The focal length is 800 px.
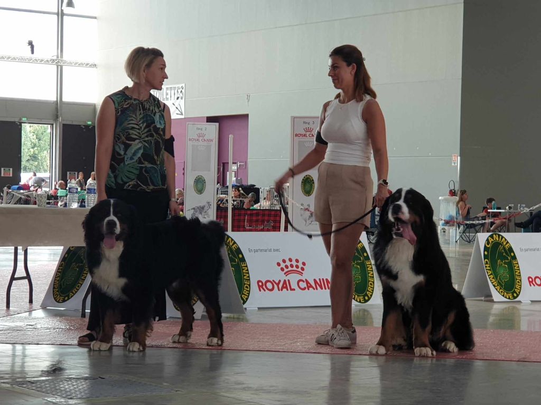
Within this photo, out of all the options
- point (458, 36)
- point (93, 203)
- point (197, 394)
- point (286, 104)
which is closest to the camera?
point (197, 394)

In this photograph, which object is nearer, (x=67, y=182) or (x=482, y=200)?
(x=482, y=200)

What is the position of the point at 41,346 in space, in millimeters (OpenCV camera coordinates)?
(-1345, 845, 4715)

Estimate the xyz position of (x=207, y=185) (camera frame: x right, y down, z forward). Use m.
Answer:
(-1.08, -0.29, 13.70)

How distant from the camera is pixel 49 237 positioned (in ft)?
20.3

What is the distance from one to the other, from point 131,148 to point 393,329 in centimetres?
185

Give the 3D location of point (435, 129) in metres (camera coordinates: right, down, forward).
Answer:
(4.14, -1.82, 20.11)

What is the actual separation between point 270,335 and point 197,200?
27.4 ft

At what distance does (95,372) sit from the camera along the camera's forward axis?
153 inches

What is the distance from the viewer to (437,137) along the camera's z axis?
2006cm

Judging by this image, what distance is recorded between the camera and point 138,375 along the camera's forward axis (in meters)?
3.82

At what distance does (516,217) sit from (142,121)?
1745 centimetres

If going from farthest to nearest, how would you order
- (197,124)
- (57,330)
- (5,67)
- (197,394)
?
(5,67)
(197,124)
(57,330)
(197,394)

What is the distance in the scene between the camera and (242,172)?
24797 mm

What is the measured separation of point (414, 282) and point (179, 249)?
1365 mm

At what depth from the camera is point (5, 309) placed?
6.57m

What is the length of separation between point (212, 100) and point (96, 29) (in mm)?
7167

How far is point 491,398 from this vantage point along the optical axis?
3.49 m

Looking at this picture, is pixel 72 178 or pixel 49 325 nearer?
pixel 49 325

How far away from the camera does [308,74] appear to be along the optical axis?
74.5 feet

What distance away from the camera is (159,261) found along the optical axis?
4.56m

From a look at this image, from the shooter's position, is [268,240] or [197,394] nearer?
[197,394]

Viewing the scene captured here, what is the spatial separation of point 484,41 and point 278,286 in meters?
14.6
